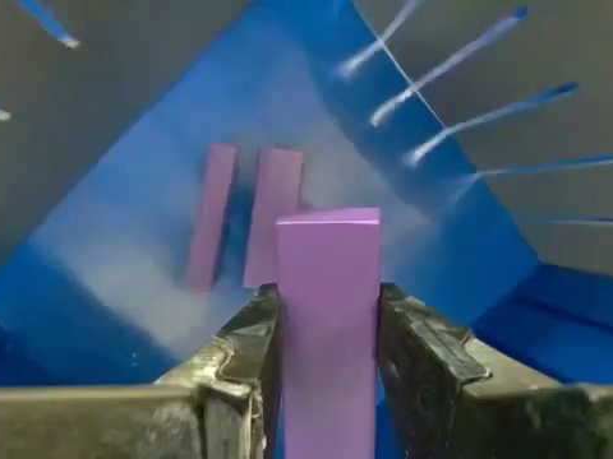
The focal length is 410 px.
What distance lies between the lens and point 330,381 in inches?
3.93

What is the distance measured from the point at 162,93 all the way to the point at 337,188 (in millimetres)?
107

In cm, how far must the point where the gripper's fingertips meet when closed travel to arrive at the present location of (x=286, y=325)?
1.7

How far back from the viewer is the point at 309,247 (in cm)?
9.4

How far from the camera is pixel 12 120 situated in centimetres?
13.4

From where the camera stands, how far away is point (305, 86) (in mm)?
232

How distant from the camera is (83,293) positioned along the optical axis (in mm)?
219

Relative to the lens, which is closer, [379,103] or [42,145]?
[42,145]

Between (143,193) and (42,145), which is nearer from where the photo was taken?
(42,145)

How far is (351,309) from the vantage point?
0.10 metres

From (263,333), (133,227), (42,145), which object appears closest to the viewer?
(263,333)

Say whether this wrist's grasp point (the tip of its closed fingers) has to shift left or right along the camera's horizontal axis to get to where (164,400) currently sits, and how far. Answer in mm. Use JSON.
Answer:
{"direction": "left", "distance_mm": 19}

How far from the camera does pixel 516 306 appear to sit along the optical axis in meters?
0.24

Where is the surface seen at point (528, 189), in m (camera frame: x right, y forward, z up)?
(0.115, 0.217, 0.021)

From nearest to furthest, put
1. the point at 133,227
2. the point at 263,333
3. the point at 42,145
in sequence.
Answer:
the point at 263,333
the point at 42,145
the point at 133,227

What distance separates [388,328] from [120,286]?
0.18 m

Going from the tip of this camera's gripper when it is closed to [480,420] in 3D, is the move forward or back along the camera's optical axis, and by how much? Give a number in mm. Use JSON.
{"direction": "back", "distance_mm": 55}

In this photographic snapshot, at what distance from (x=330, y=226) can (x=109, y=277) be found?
0.565 feet

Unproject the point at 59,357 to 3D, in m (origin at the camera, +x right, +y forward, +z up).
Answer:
(-0.133, 0.217, -0.069)

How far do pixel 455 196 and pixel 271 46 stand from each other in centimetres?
13.5

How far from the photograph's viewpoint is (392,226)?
9.44 inches

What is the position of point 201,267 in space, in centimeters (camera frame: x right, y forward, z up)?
(-5.5, 21.4, -2.0)

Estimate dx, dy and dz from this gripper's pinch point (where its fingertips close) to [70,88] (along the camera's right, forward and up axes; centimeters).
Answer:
(-9.3, 3.7, 7.1)

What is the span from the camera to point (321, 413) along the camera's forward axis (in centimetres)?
10.2

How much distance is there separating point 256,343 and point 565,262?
0.23 metres

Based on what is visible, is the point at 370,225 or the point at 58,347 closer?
the point at 370,225
